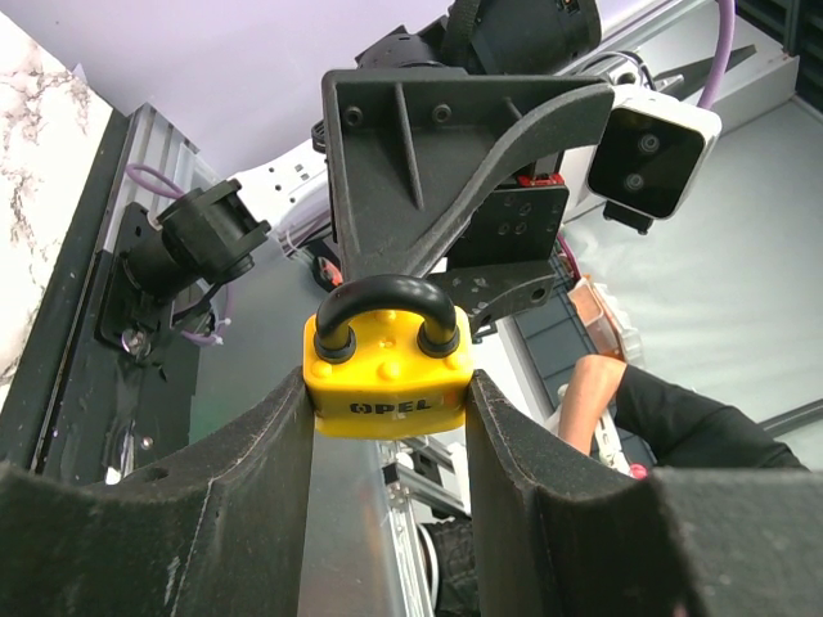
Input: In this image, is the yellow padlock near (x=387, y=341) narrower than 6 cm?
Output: yes
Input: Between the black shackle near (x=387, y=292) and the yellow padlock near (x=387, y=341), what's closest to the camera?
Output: It's the black shackle.
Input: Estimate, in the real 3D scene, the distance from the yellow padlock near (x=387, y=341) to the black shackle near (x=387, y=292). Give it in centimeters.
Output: roughly 2.7 cm
